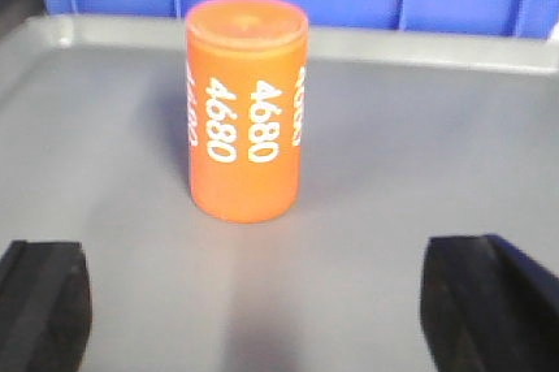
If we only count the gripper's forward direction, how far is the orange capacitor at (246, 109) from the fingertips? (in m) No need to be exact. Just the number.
0.12
